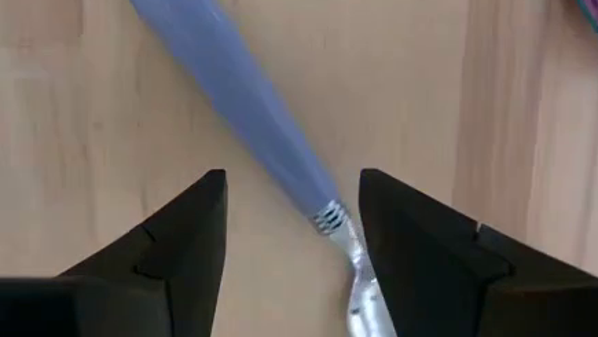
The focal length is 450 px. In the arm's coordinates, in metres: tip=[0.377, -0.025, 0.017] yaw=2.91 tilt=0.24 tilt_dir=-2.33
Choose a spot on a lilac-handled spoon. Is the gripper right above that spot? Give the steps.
Lilac-handled spoon: pixel (233, 106)
Where the gripper would land: (287, 162)
Offset right in the image ≈ -0.016 m
Offset up in the image ≈ 0.017 m
Image right, in the arm's axes = (cos(yaw), sin(yaw)) = (cos(2.91), sin(2.91)) = (-0.973, 0.230)
Image up, in the arm's axes = (-sin(yaw), cos(yaw)) = (-0.230, -0.973)
Move = offset right × image right + offset up × image up = -0.016 × (-0.973, 0.230) + 0.017 × (-0.230, -0.973) = (0.012, -0.020) m
Target = tip + move = (0.377, -0.025) + (0.012, -0.020) = (0.389, -0.045) m
Distance to move = √(0.012² + (-0.020)²) = 0.023 m
Lined up (within 0.02 m)? 0.023 ≥ 0.02, so no
